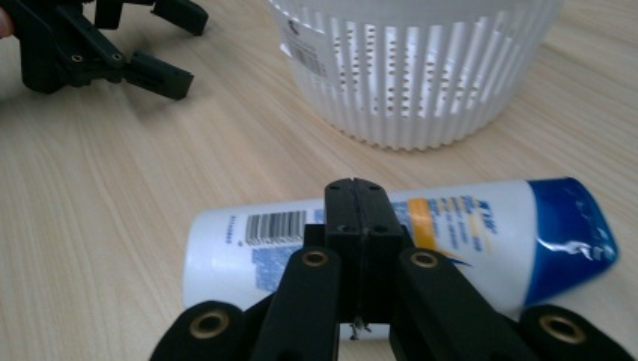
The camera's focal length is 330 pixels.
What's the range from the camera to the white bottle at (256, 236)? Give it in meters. 0.135 m
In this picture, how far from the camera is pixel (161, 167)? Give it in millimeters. 215 mm
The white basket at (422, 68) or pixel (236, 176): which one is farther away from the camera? pixel (236, 176)
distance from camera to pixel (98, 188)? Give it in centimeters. 21.4 cm
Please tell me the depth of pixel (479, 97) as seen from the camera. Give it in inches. 6.2 in
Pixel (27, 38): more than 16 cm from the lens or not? yes
